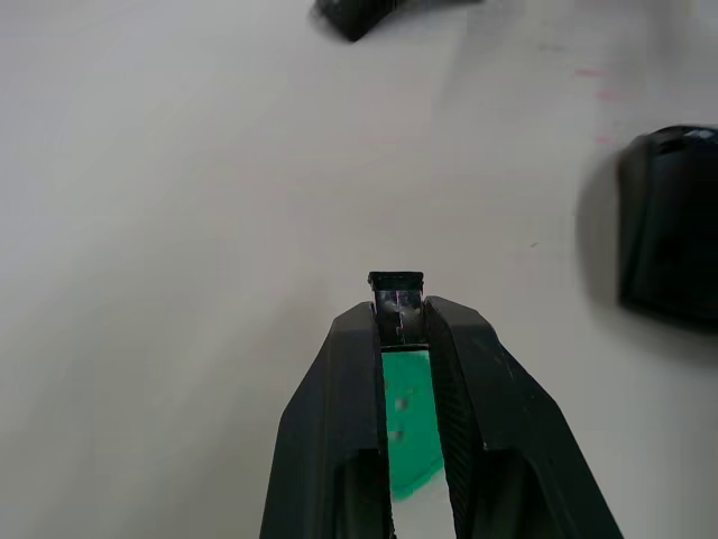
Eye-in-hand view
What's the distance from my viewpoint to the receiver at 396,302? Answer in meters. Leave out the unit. 0.101
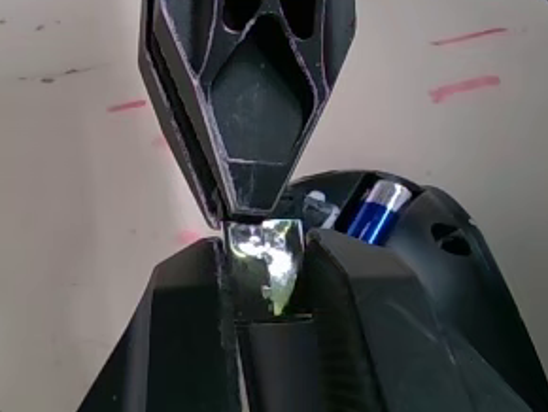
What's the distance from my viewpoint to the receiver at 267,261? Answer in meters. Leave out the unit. 0.096
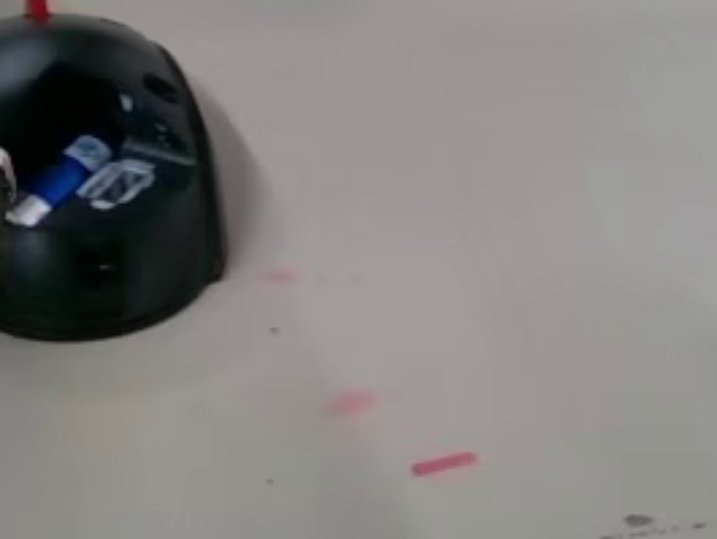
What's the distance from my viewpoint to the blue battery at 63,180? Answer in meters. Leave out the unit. 0.203
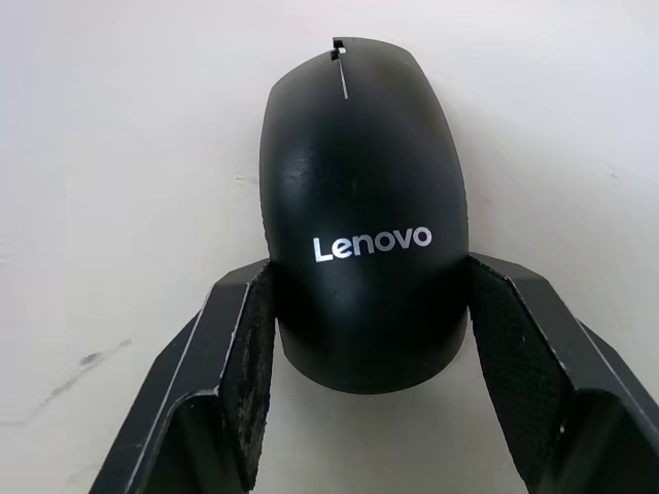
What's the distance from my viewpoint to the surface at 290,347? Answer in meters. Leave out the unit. 0.094
